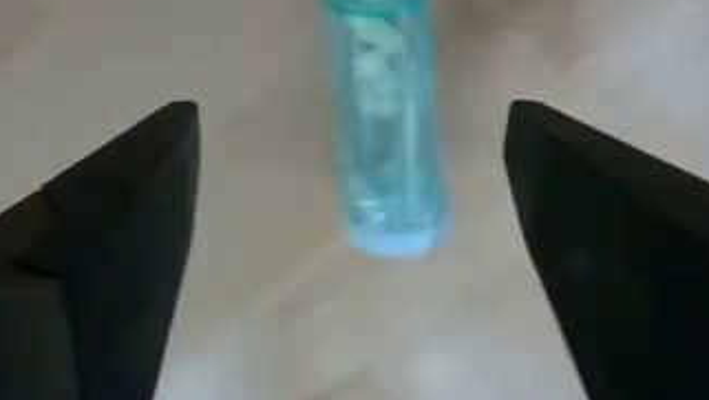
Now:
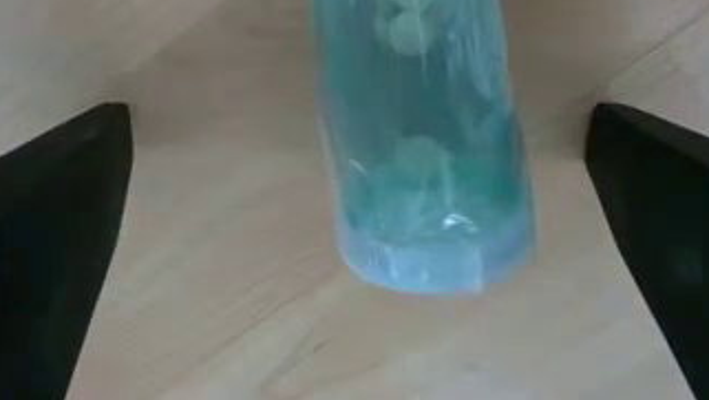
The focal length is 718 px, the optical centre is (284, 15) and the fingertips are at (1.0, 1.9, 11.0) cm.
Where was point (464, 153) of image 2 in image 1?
[412, 169]
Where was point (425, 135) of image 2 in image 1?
[393, 162]
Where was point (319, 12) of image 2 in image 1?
[337, 97]
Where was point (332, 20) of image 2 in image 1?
[345, 101]
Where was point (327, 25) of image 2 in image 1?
[342, 103]
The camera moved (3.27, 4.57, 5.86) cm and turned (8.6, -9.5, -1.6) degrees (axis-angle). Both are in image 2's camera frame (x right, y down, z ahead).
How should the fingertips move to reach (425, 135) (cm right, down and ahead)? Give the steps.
Same point in image 1: (393, 162)
Lens distortion: small
Without the rotation = (393, 162) rotated by (-8.6, 9.5, 1.6) degrees = (521, 293)
Shift in y = 293 - 135 = 158 px
Pixels from centre = 293 - 15 = 278 px
Depth = (focal length * move down - pixels from centre * move ahead) / shift = (718 * 4.57 - 278 * 5.86) / 158 = (3281.26 - 1629.08) / 158 = 1652.18 / 158 = 10.5 cm
Right of the camera = (x - centre x) * depth / focal length = (425 - 284) * 10.5 / 718 = 2.1 cm
Down from the camera = (y - centre y) * depth / focal length = (135 - 15) * 10.5 / 718 = 1.8 cm
From the fingertips = (right, down, depth) - fingertips = (2.1, 1.8, 10.5) - (1.0, 1.9, 11.0) = (1.1, -0.1, -0.5) cm
Is that point where the fingertips would close? yes
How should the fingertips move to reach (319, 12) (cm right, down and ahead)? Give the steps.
Same point in image 1: (337, 97)
Lens distortion: small
Without the rotation = (337, 97) rotated by (-8.6, 9.5, 1.6) degrees = (459, 216)
Shift in y = 216 - 12 = 204 px
Pixels from centre = 216 - 15 = 201 px
Depth = (focal length * move down - pixels from centre * move ahead) / shift = (718 * 4.57 - 201 * 5.86) / 204 = (3281.26 - 1177.86) / 204 = 2103.4 / 204 = 10.3 cm
Right of the camera = (x - centre x) * depth / focal length = (319 - 284) * 10.3 / 718 = 0.5 cm
Down from the camera = (y - centre y) * depth / focal length = (12 - 15) * 10.3 / 718 = 0.0 cm
From the fingertips = (right, down, depth) - fingertips = (0.5, 0.0, 10.3) - (1.0, 1.9, 11.0) = (-0.5, -1.9, -0.7) cm
Is that point where the fingertips would close? no
